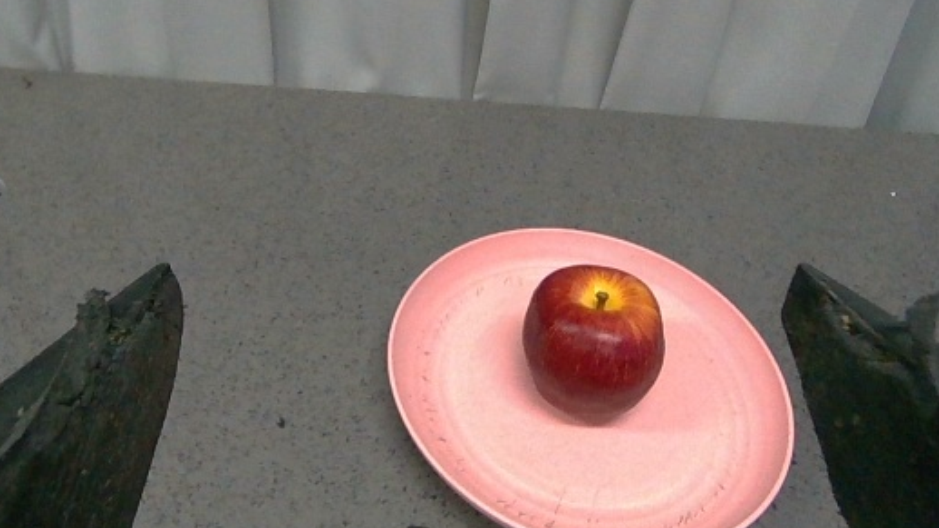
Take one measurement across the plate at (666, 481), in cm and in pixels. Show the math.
True size ≈ 22.1 cm
Edges: (403, 301), (778, 488)
Size in pixels = √((778 − 403)² + (488 − 301)²) = 419 px
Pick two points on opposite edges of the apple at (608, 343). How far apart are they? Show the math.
True size ≈ 7.4 cm
Edges: (522, 343), (664, 343)
Size in pixels = 664 − 522 = 142 px
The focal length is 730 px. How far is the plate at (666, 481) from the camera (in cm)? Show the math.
Distance from the camera = focal length × true size / size in pixels = 730 × 22.1 / 419 = 38.5 cm
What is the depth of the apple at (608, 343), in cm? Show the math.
Distance from the camera = focal length × true size / size in pixels = 730 × 7.4 / 142 = 38.0 cm
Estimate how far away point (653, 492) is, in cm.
37.6
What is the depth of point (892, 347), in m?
0.080
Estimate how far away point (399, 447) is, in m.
0.395
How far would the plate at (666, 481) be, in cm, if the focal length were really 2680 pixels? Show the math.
Distance from the camera = focal length × true size / size in pixels = 2680 × 22.1 / 419 = 141.4 cm
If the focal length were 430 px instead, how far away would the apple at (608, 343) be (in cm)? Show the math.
Distance from the camera = focal length × true size / size in pixels = 430 × 7.4 / 142 = 22.4 cm
